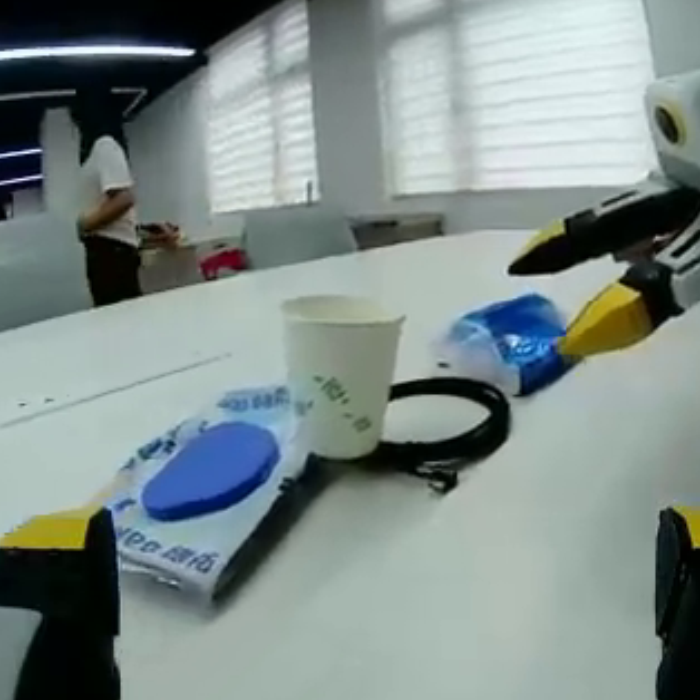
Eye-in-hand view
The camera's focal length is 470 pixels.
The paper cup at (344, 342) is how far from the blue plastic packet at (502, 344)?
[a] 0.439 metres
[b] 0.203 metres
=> b
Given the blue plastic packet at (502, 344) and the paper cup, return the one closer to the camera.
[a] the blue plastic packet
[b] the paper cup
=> b
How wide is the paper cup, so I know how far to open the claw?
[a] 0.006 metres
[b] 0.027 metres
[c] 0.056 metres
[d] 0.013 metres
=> c
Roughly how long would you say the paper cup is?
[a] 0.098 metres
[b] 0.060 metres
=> a
